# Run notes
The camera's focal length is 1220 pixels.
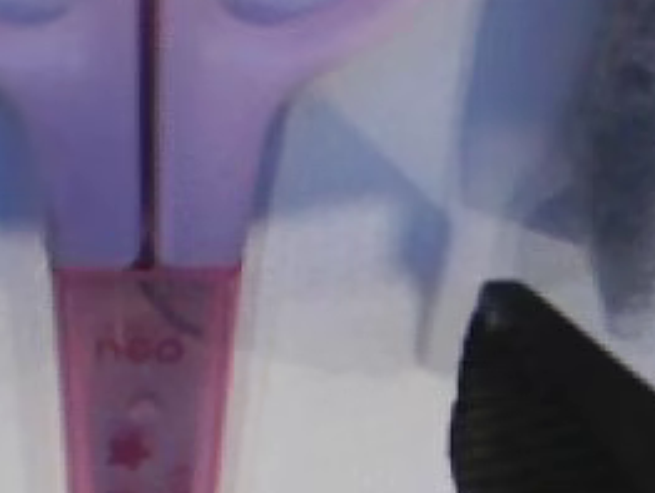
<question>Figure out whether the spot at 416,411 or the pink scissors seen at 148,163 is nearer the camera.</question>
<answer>The pink scissors seen at 148,163</answer>
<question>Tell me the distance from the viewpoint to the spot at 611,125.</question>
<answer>0.109 metres</answer>
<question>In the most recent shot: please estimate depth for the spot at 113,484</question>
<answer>0.131 metres</answer>
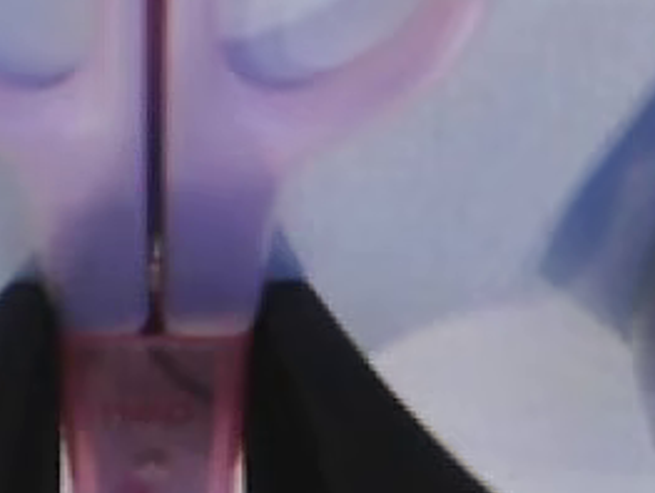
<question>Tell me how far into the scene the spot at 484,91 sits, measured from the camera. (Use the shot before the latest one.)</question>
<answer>0.116 metres</answer>
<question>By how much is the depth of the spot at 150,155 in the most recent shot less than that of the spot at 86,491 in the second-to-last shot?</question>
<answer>0.027 metres</answer>
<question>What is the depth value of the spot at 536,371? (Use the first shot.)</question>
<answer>0.104 metres</answer>
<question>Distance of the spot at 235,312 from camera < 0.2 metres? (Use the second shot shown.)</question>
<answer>Yes</answer>
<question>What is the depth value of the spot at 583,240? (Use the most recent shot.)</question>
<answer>0.119 metres</answer>
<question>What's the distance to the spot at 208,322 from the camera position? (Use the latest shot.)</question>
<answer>0.113 metres</answer>
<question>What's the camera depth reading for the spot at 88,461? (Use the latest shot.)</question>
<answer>0.121 metres</answer>
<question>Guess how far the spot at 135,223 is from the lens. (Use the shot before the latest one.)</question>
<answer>0.112 metres</answer>
